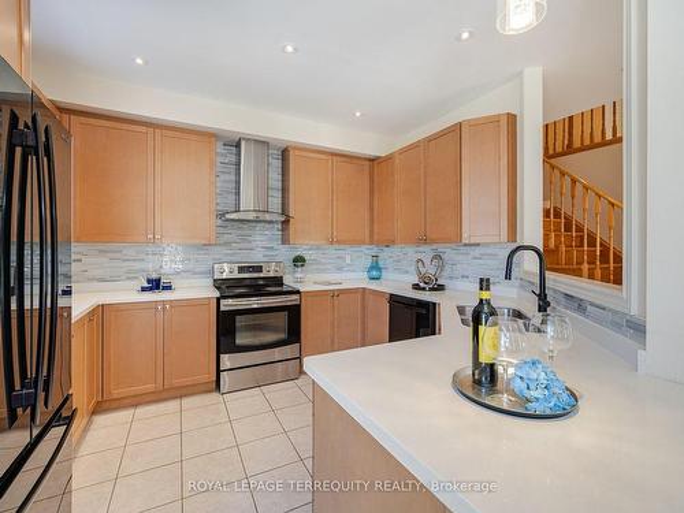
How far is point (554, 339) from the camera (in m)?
0.963
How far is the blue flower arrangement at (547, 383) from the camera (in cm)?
77.2
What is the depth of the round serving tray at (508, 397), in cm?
82.7
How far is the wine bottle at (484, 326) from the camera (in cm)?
87.7
